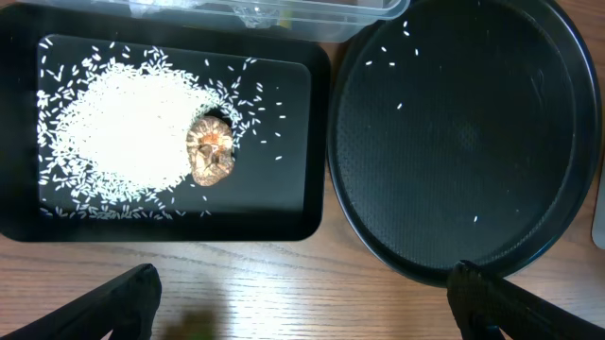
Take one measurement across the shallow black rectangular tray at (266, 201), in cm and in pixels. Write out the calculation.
Real size: about 19.4 cm
Edges: (164, 25), (164, 240)
Size in pixels = 240 - 25 = 215 px
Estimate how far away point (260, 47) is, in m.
0.293
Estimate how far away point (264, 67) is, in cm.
30.8
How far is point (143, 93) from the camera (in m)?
0.286
